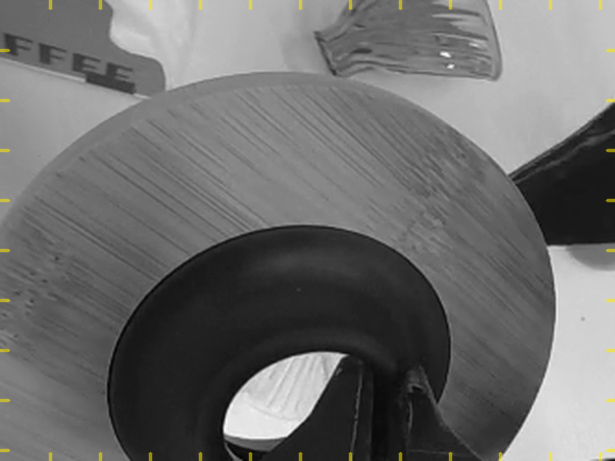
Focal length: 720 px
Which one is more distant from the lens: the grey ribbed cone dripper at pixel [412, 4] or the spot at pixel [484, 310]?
the grey ribbed cone dripper at pixel [412, 4]
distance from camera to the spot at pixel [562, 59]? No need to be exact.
49 cm
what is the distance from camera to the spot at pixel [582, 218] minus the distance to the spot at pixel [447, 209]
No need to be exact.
4 cm
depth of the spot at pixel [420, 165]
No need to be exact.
13 cm
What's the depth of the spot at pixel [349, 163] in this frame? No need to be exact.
13 cm
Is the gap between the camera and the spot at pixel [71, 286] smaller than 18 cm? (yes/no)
yes
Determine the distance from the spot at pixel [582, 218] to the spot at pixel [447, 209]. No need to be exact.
6 cm
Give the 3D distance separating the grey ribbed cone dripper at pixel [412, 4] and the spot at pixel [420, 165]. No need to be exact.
29 cm
